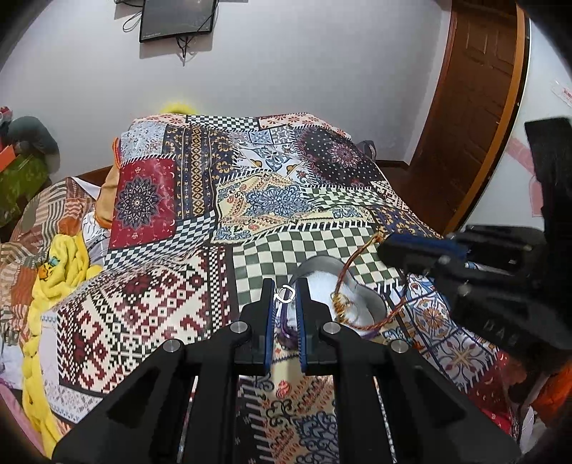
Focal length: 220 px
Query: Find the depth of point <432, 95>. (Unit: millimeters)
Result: Relative to the camera, point <432, 95> sits at a depth of 1404 mm.
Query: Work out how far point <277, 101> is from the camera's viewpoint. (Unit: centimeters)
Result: The distance from the camera to point <277, 101> is 123.2 cm.
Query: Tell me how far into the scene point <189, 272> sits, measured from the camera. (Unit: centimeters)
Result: From the viewpoint of this photo, point <189, 272> is 21.7 cm away.
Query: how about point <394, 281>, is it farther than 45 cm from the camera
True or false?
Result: false
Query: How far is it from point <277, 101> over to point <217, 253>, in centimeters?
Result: Measured point to point, point <277, 101> and point <217, 253> are 130.4 cm apart.
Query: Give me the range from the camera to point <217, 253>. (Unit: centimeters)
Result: From the viewpoint of this photo, point <217, 253> is 24.2 cm away.
